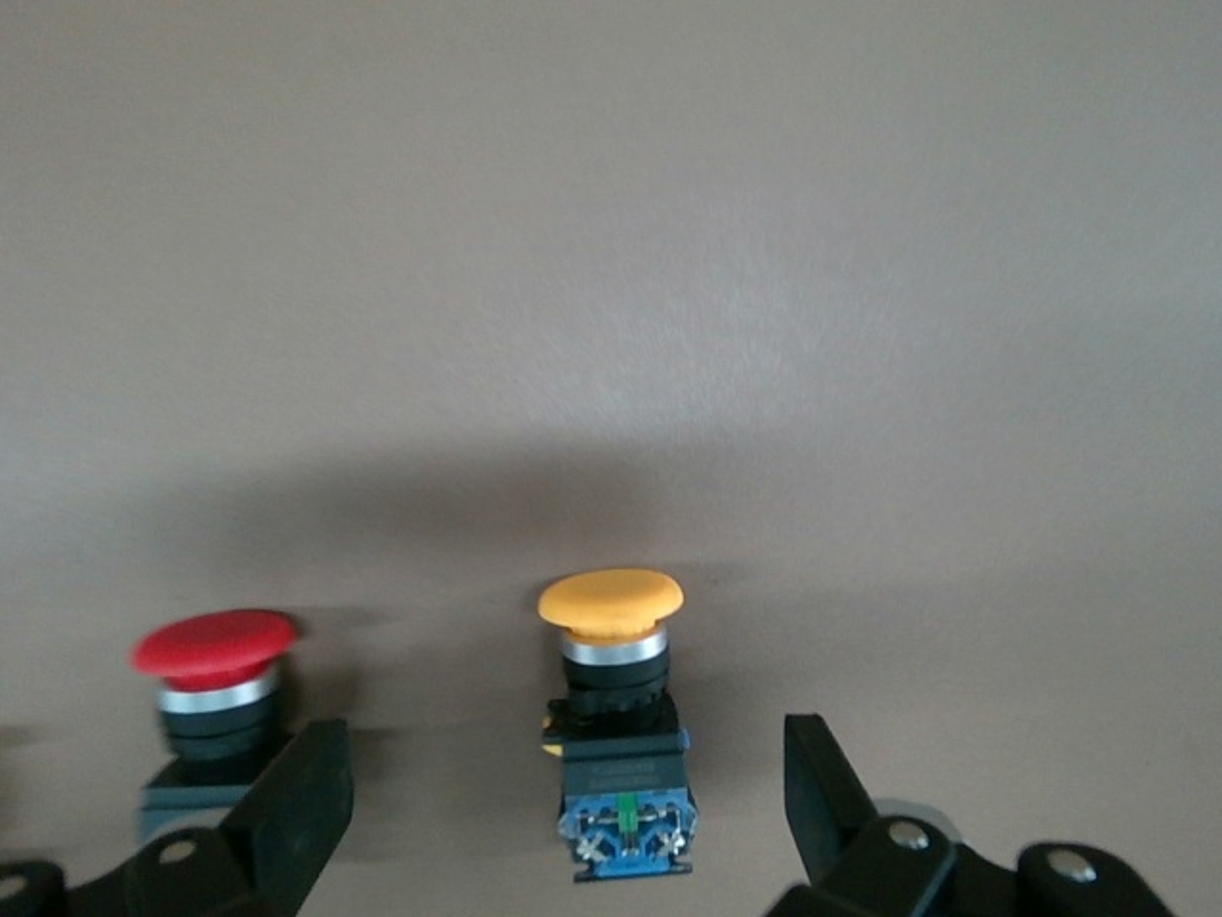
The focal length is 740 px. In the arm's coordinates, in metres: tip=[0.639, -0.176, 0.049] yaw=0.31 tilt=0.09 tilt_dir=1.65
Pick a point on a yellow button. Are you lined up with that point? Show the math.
Yellow button: pixel (604, 602)
Going straight down, the gripper lands at: (572, 671)
Gap right in the picture ≈ 0.009 m
Gap up in the picture ≈ 0.019 m
Picture right, in the arm's axes = (cos(yaw), sin(yaw)) = (cos(0.31), sin(0.31)) = (0.952, 0.305)
Picture up, in the arm's axes = (-sin(yaw), cos(yaw)) = (-0.305, 0.952)
Move = gap right * picture right + gap up * picture up = 0.009 * (0.952, 0.305) + 0.019 * (-0.305, 0.952) = (0.003, 0.021) m
New position = tip + move = (0.639, -0.176) + (0.003, 0.021) = (0.642, -0.155) m
Distance to move = sqrt(0.003^2 + 0.021^2) = 0.021 m
Lined up (within 0.02 m)? 0.021 >= 0.02, so no
